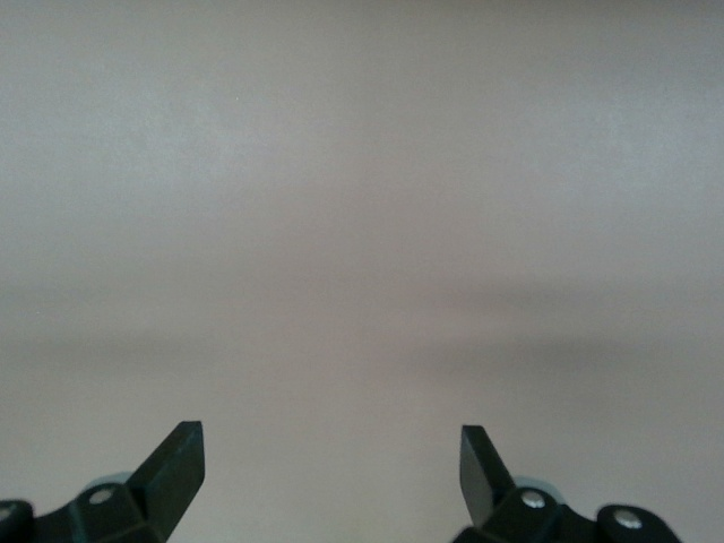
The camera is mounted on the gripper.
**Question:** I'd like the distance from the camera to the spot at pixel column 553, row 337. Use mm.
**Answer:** 561 millimetres

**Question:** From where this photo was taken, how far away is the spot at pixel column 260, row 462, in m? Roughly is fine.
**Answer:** 0.59 metres

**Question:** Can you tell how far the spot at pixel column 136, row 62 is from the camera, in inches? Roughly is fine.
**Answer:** 20 inches

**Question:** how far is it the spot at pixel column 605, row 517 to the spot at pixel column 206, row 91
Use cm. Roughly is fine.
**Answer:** 54 centimetres

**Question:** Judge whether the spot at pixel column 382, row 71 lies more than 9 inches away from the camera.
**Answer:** yes

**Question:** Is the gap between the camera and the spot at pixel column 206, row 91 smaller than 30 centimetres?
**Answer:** no

